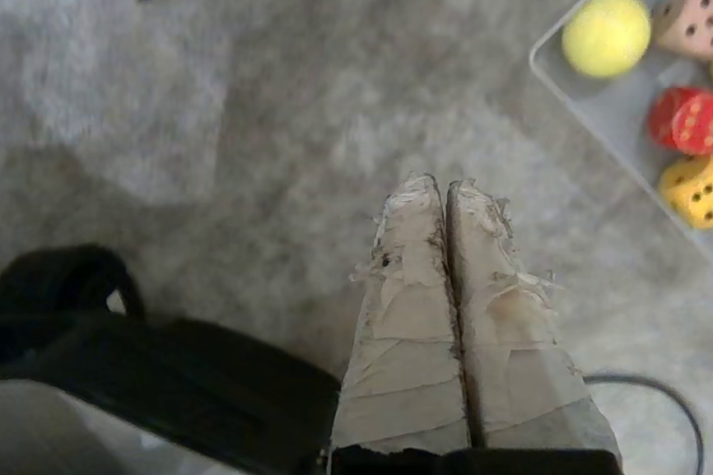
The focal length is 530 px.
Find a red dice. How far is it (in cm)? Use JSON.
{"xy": [692, 112], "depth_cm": 41.2}
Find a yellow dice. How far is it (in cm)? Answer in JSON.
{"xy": [700, 186], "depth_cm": 42.9}
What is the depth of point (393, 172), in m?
0.488
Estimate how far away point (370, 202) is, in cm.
50.0
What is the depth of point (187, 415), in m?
0.319
